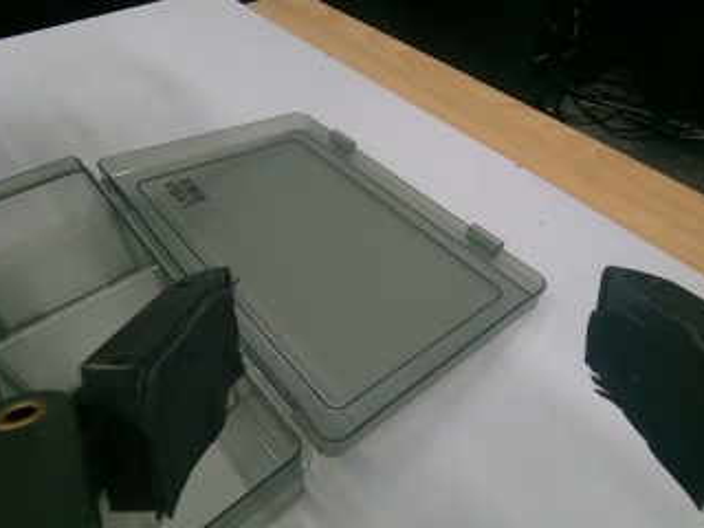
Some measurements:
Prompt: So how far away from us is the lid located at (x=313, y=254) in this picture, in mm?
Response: 252 millimeters or so.

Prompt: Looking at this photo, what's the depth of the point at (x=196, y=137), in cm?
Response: Somewhere near 29.8 centimeters.

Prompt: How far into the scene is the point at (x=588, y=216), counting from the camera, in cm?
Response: Estimated at 27.3 centimeters.

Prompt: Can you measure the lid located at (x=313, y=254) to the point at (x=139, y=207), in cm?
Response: Close to 8.9 centimeters.

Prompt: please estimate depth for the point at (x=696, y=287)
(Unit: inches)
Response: Depth: 9.3 inches.

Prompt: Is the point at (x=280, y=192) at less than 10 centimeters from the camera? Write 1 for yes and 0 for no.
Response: 0

